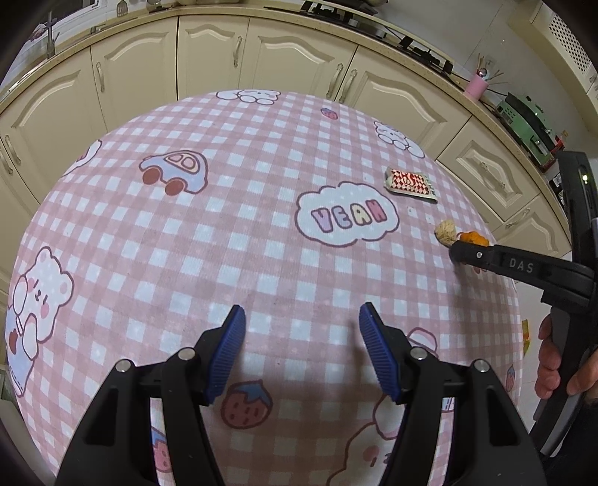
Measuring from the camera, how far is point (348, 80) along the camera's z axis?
57.6cm

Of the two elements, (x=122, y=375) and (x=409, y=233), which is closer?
(x=122, y=375)

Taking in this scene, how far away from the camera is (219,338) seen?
8.7 centimetres

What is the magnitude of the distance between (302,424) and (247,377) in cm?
4.2

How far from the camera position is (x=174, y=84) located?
794 mm

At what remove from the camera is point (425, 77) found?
0.45 m

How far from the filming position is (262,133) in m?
0.20

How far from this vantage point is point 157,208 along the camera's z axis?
139 mm

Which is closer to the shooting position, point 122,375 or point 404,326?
point 122,375

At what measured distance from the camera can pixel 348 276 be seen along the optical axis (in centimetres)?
15.3

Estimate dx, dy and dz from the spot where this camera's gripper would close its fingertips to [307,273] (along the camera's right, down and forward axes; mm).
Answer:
(4, -20, 16)

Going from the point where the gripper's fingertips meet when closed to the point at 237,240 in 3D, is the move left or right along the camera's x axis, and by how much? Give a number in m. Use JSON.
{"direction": "left", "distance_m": 0.040}

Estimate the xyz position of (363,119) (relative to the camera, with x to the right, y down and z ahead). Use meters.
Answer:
(0.082, -0.174, 0.264)

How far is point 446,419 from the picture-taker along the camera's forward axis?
0.12 m

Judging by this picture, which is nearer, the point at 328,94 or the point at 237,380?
the point at 237,380

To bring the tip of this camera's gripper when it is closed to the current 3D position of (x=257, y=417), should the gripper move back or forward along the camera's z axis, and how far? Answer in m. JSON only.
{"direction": "back", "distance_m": 0.031}

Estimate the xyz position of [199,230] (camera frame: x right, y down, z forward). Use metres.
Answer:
(-0.066, -0.013, 0.140)

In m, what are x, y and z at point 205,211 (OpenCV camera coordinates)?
(-0.066, -0.027, 0.147)

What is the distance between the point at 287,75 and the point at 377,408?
2.930ft

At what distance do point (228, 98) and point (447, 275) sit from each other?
0.30 meters

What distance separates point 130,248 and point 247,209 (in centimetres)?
8.7

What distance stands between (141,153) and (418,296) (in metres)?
0.26

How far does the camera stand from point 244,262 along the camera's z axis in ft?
0.46

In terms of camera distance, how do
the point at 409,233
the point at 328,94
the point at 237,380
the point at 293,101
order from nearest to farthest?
the point at 237,380 → the point at 409,233 → the point at 293,101 → the point at 328,94

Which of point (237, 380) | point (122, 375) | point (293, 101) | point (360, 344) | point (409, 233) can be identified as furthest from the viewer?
point (293, 101)

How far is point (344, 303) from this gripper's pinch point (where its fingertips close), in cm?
3.0

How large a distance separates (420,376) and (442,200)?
0.23m
